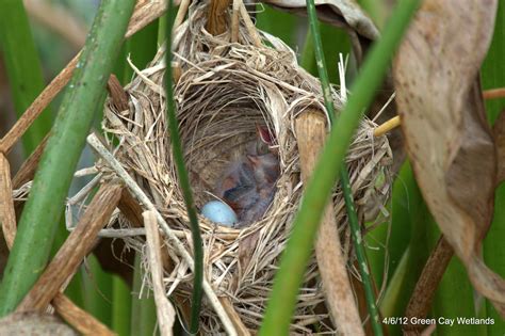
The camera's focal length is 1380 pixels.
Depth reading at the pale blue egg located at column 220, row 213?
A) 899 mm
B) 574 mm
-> A) 899 mm
